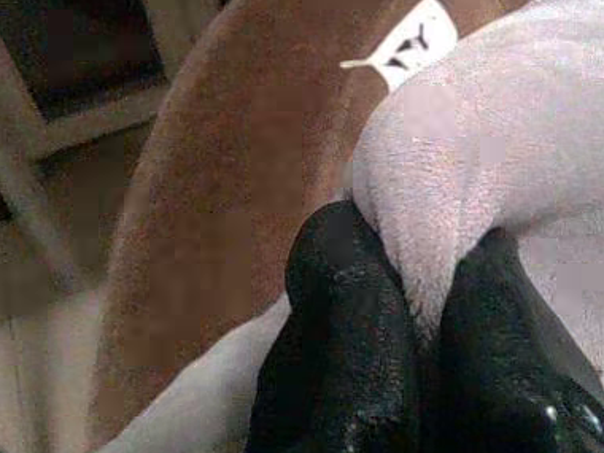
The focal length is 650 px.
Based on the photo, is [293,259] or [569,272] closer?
[293,259]

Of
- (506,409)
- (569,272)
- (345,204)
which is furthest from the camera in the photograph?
(569,272)

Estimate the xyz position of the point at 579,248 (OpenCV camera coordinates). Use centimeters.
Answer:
(4.4, 0.4, 10.1)

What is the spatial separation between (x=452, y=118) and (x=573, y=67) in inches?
1.29

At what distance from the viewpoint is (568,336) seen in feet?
0.22

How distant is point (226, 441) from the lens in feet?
0.31

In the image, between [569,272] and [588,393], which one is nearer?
[588,393]

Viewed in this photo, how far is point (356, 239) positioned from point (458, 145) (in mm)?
18

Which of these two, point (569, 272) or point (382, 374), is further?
point (569, 272)

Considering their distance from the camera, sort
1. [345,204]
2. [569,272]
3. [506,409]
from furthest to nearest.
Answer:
[569,272] → [345,204] → [506,409]

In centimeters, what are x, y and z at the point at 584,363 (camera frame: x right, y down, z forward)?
(2.8, 1.4, 6.4)

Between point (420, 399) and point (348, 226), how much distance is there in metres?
0.02

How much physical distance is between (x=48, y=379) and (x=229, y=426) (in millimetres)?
978

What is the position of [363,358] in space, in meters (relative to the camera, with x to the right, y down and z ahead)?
(0.006, 0.013, 0.063)

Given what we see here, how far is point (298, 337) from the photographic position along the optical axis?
0.220ft

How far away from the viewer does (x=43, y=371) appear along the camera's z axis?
39.22 inches

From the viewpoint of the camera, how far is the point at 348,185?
0.268 ft

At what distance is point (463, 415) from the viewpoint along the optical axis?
63 mm

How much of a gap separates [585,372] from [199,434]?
56 millimetres

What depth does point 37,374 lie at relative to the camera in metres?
0.99

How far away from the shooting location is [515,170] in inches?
3.27

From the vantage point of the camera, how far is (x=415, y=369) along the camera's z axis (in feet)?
0.22

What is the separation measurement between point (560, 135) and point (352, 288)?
4.4 centimetres
